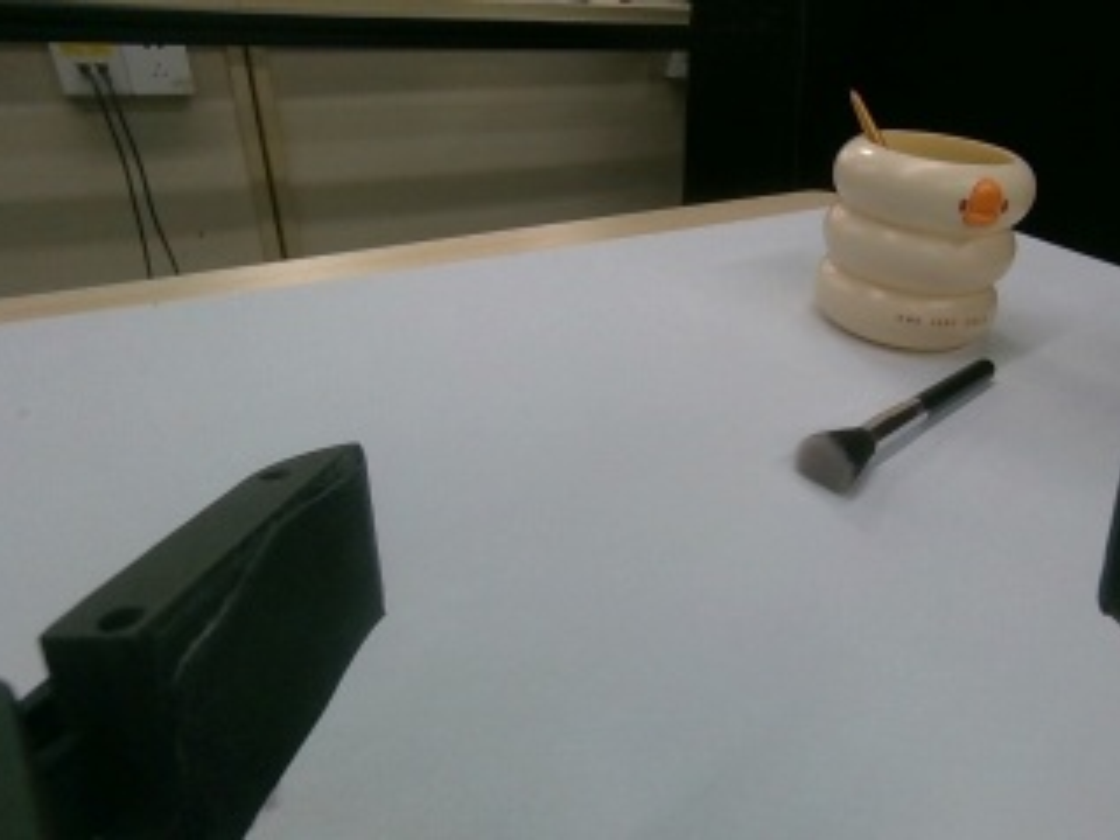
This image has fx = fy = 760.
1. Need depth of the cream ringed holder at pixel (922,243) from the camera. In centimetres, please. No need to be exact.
38 centimetres
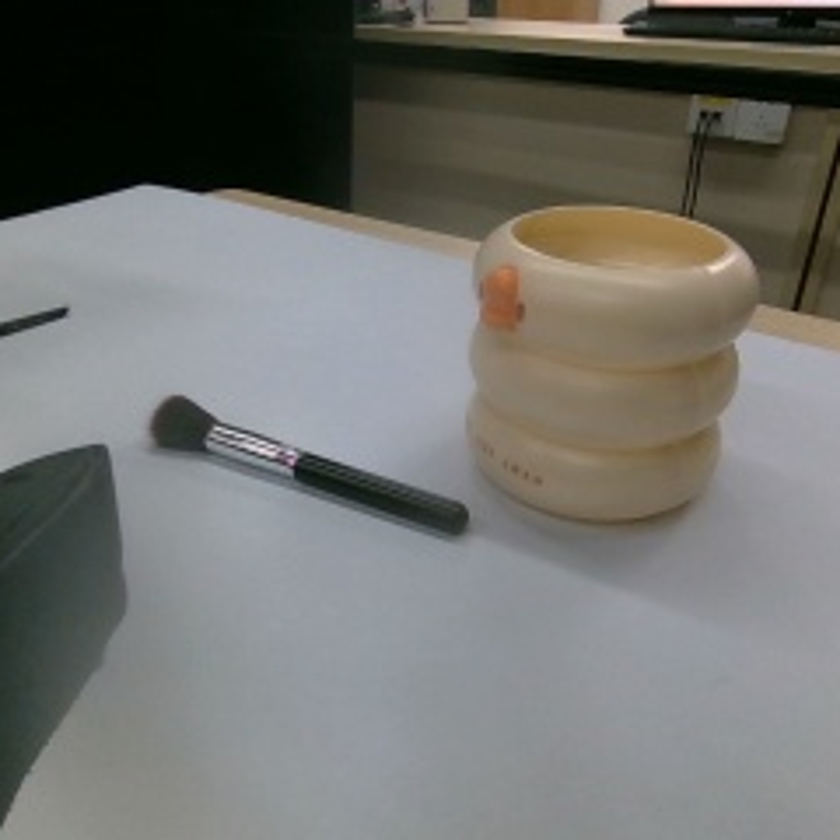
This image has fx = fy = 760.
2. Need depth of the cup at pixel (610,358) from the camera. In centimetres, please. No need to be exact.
25 centimetres
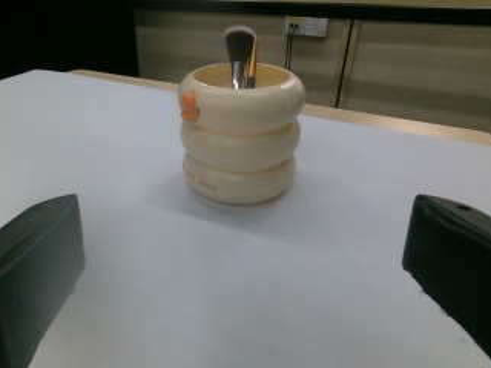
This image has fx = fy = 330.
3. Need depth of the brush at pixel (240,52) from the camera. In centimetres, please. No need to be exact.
28 centimetres
